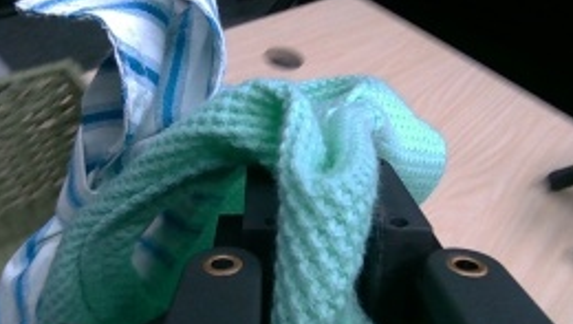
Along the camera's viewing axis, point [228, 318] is 6.0 cm out.
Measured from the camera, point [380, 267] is 8.0 cm away.
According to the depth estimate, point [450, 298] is 6.7 cm from the camera.
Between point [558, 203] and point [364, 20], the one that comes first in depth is point [558, 203].
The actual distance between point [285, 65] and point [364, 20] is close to 19.8 cm.
